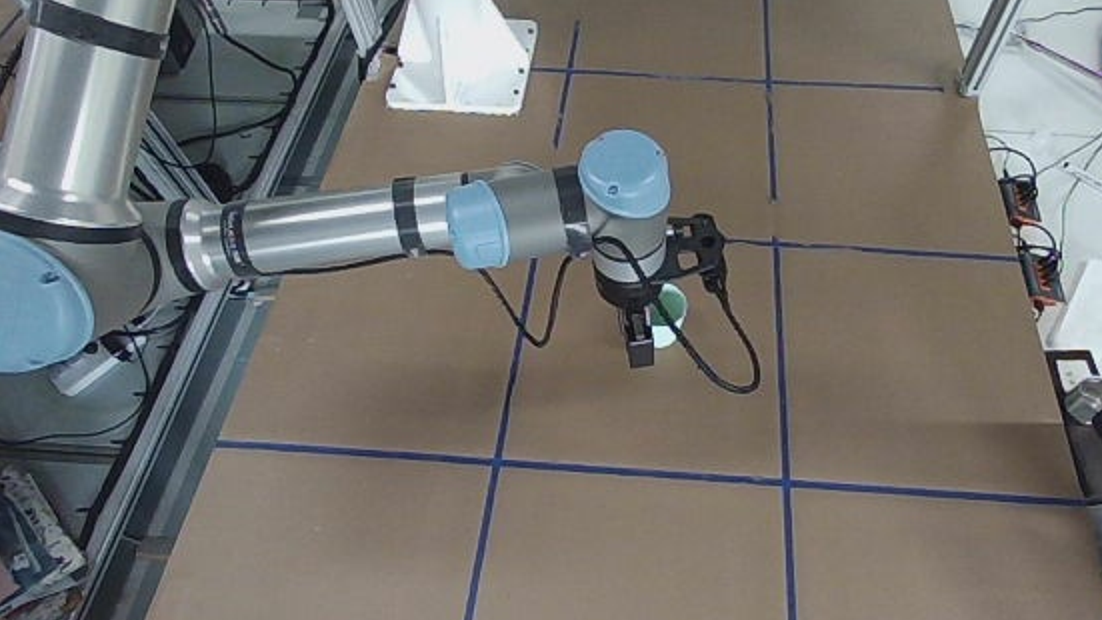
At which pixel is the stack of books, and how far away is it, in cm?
(41, 569), 151.3 cm
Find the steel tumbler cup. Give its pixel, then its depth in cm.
(1087, 399), 108.4 cm
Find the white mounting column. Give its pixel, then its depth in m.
(453, 49), 1.359 m
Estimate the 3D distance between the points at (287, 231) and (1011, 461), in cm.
96.3
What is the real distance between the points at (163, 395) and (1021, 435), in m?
1.916
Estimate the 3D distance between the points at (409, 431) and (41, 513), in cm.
115.8
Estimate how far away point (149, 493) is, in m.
1.820
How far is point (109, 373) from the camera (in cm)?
187.3
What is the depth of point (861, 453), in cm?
103.0
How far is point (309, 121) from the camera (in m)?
2.478
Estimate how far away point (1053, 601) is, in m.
0.920
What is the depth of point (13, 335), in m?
0.553
